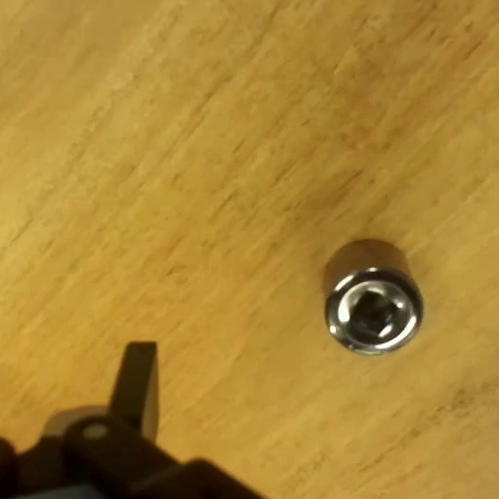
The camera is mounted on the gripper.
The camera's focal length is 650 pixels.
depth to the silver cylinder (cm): 18
